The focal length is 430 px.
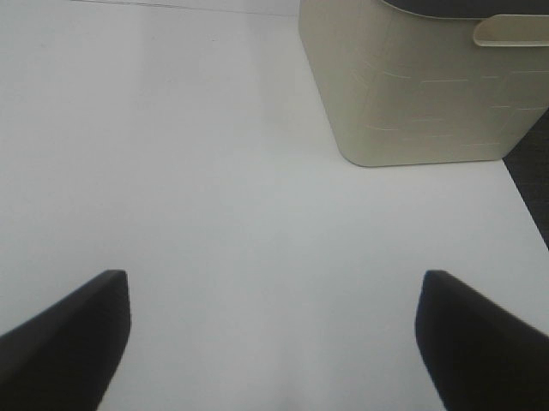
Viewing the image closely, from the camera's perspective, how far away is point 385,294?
15.12 inches

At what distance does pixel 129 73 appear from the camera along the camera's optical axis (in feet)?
1.826

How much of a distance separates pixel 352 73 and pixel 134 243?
0.263 m

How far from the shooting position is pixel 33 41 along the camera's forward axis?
58.4 centimetres

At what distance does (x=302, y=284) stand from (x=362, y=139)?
0.166 m

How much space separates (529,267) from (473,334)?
1.249ft

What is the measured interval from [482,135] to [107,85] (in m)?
0.441

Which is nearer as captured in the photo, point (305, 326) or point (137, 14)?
point (305, 326)

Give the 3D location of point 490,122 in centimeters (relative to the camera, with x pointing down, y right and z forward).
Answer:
(-6.9, 21.8, 43.9)

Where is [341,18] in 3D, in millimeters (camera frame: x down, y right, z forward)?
(-172, 67, 431)

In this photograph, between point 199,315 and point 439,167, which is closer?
point 199,315

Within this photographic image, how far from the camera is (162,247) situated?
0.398m

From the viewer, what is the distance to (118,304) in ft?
0.364

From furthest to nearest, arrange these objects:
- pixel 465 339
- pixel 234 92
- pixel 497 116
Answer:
pixel 234 92
pixel 497 116
pixel 465 339

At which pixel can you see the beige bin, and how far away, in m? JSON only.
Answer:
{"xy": [420, 86], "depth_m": 0.386}

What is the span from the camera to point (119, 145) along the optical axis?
47.5 centimetres

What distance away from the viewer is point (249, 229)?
41.8 centimetres

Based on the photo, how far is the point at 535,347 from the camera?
80mm
